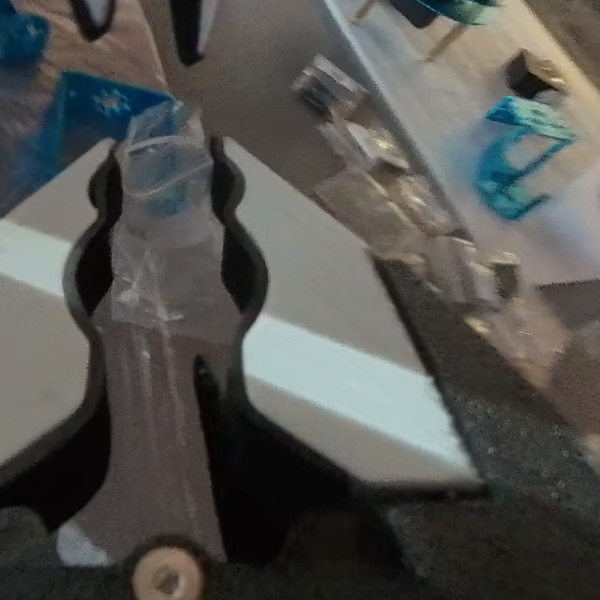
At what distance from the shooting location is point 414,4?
45.2 centimetres

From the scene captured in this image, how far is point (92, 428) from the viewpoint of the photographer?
0.233ft

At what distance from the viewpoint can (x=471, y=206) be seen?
39.5cm

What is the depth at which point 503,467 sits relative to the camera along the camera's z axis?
2.94 inches

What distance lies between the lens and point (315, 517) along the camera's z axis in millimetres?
65

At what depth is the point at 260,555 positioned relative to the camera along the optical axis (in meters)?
0.216
